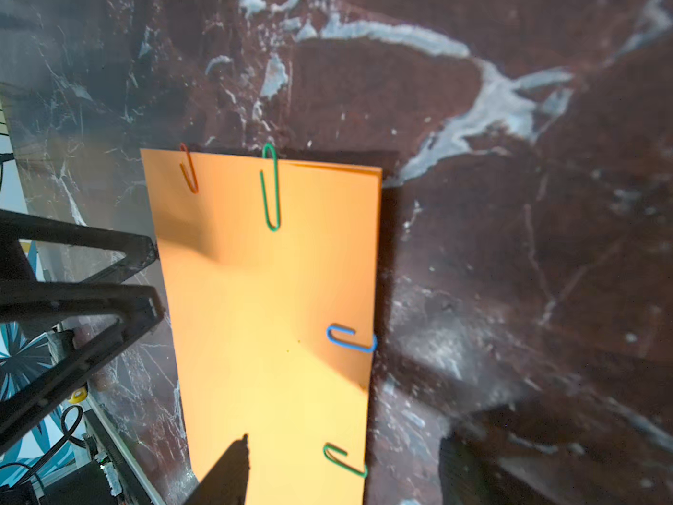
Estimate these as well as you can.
fingertips to the orange document located at <260, 287> along approach axis:
5 centimetres
the green paperclip located at <330, 447> distance from viewpoint:
13 centimetres
sideways alignment to the orange document located at <260, 287>:
3 centimetres to the left
